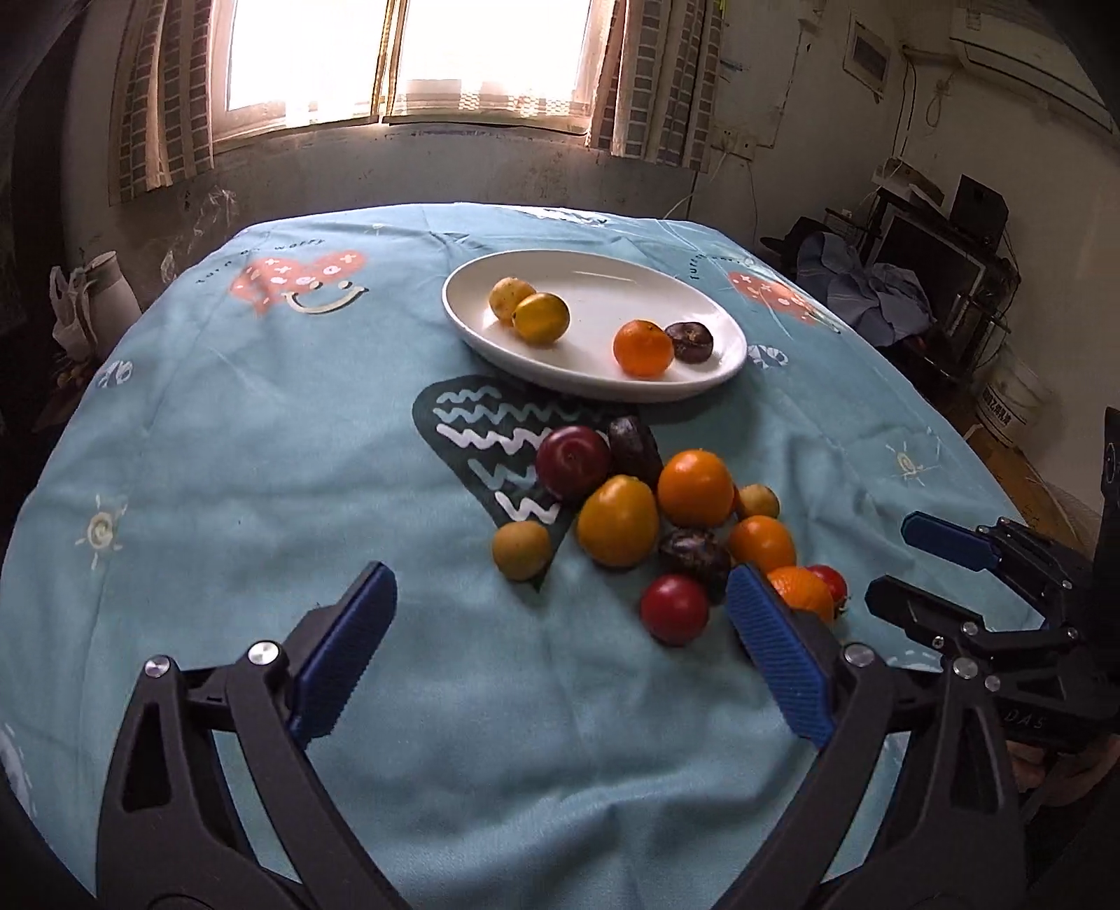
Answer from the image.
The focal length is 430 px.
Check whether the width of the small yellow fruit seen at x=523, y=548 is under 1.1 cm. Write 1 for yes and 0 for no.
0
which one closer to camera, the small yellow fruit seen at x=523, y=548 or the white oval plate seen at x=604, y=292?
small yellow fruit
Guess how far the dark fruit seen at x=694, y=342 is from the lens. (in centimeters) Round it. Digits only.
33
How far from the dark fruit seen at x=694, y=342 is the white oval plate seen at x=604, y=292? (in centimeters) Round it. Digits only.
13
